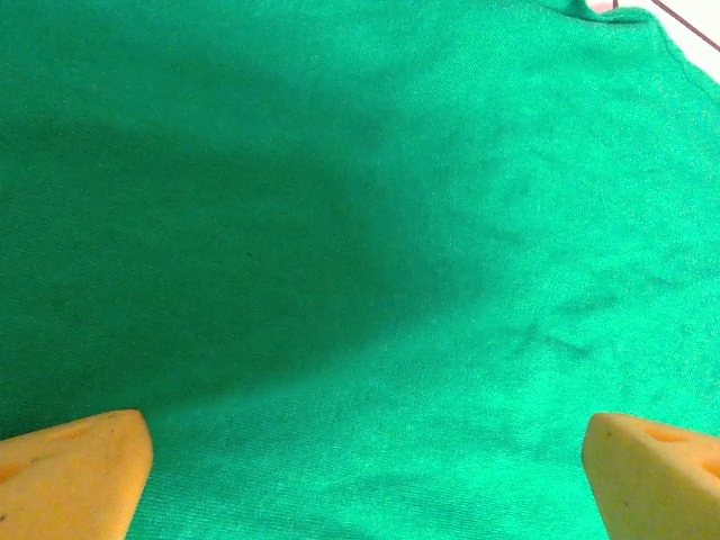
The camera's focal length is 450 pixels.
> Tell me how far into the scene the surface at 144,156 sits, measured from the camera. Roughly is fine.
From where the picture was taken, the surface at 144,156 is about 10 cm away.
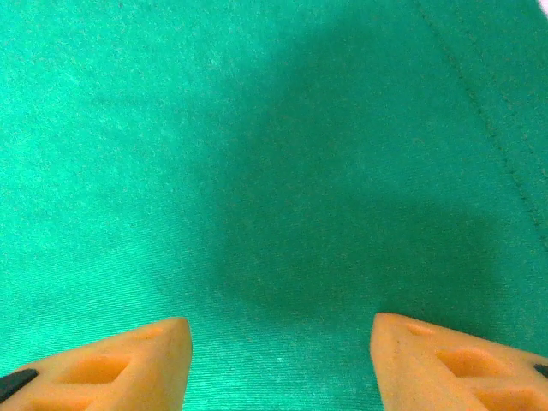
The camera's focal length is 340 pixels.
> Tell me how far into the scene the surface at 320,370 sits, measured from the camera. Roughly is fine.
From where the picture was taken, the surface at 320,370 is about 10 cm away.
